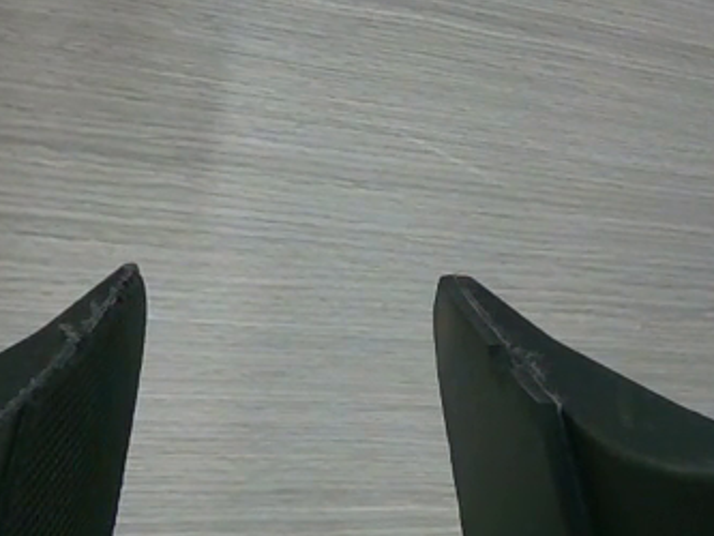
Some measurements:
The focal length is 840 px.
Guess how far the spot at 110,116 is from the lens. Estimated at 26.9 centimeters.
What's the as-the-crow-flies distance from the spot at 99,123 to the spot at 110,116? Around 0.4 centimeters, point to point.
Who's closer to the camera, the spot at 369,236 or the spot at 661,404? Looks like the spot at 661,404.
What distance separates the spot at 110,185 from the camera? I'd estimate 27.7 centimeters.
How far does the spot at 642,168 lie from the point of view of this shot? Its depth is about 34.5 centimeters.
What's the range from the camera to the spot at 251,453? Roughly 32.6 centimeters from the viewpoint.
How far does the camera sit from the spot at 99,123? Around 26.9 centimeters.
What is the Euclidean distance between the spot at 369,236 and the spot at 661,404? The distance is about 22.8 centimeters.
